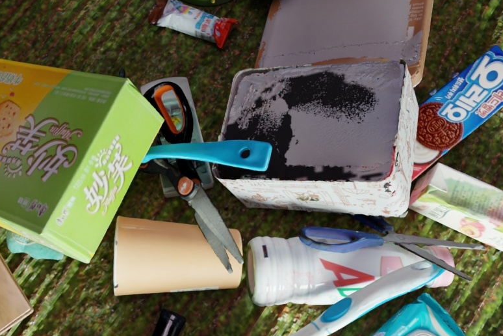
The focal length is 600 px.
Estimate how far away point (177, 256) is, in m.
0.552
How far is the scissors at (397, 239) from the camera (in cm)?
56.9
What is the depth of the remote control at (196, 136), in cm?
65.8
